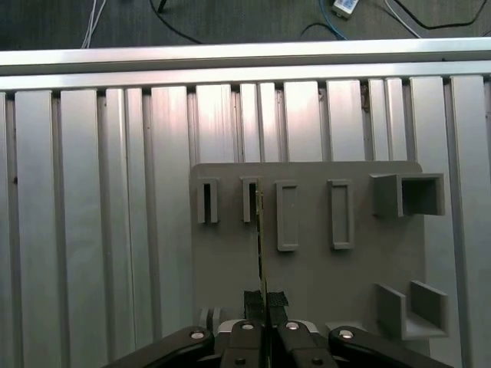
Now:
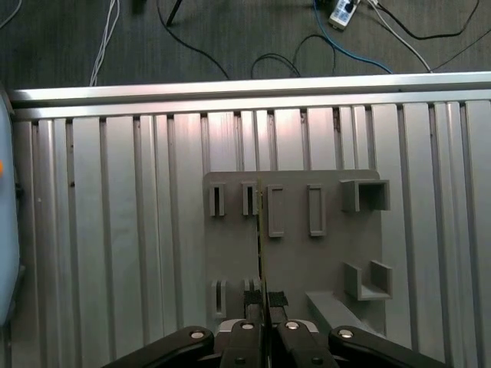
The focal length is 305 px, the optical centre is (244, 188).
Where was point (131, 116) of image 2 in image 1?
[94, 89]
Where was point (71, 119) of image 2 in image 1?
[13, 93]
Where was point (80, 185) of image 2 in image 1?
[24, 182]
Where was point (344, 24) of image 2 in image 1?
[349, 11]
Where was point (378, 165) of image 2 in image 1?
[419, 157]
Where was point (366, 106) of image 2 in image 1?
[403, 78]
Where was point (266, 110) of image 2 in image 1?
[273, 82]
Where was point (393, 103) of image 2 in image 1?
[439, 76]
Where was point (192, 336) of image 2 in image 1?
on the gripper
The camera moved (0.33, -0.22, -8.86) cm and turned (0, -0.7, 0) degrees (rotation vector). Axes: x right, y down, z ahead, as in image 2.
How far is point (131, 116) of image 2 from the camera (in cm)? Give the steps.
Same point in image 1: (94, 89)
Lens distortion: small
Corrected for the turn = (94, 89) rotated by (0, 0.7, 0) degrees = (99, 90)
Parallax in x = 99 − 131 = -32 px
Pixels from centre = 99 − 244 = -145 px
Depth = (focal length × move right − pixels from centre × move ahead) / parallax = (305 × 0.33 − (-145) × (-8.86)) / (-32) = (100.65 − 1284.7) / (-32) = -1184.05 / (-32) = 37.0 cm
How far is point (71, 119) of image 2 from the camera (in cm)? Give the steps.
Same point in image 1: (13, 93)
Lens distortion: small
Corrected for the turn = (13, 93) rotated by (0, 0.7, 0) degrees = (19, 94)
Parallax in x = 19 − 71 = -52 px
Pixels from centre = 19 − 244 = -225 px
Depth = (focal length × move right − pixels from centre × move ahead) / parallax = (305 × 0.33 − (-225) × (-8.86)) / (-52) = (100.65 − 1993.5) / (-52) = -1892.85 / (-52) = 36.4 cm
